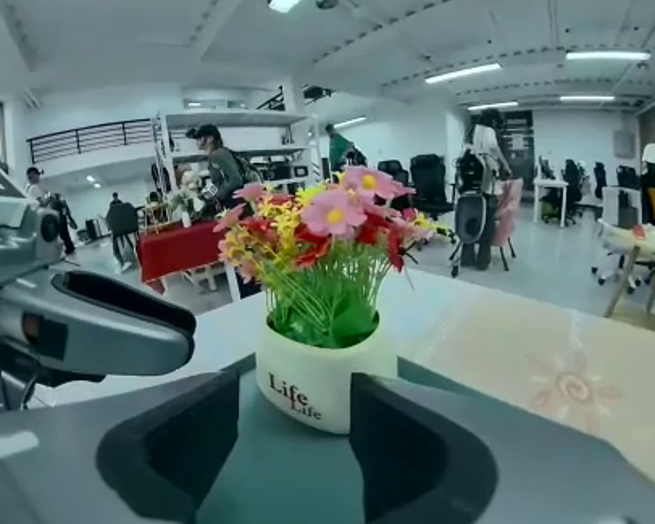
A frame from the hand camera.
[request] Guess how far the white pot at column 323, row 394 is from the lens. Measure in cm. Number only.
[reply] 16.4
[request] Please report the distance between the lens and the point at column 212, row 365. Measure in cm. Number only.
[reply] 25.3
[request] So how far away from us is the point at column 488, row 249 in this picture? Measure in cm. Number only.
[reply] 223.5
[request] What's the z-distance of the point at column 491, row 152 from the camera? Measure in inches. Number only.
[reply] 74.6
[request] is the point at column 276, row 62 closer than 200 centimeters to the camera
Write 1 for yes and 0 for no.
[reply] 0
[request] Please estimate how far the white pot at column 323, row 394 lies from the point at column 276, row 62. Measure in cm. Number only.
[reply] 418.4
